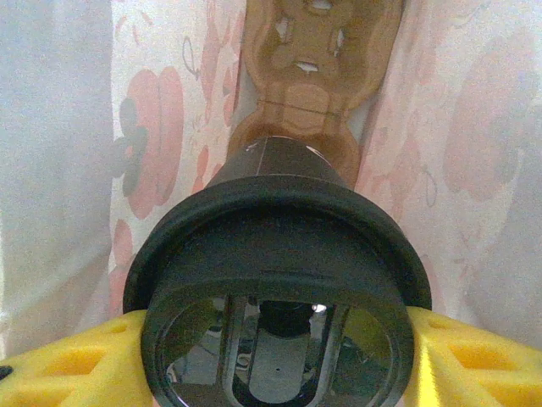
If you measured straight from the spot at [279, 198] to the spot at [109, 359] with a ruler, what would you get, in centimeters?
4.9
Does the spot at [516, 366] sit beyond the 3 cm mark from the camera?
yes
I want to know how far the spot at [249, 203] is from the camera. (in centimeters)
7.4
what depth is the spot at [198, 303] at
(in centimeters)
7.0
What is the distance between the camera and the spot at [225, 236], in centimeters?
7.4
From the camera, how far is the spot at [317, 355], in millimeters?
75
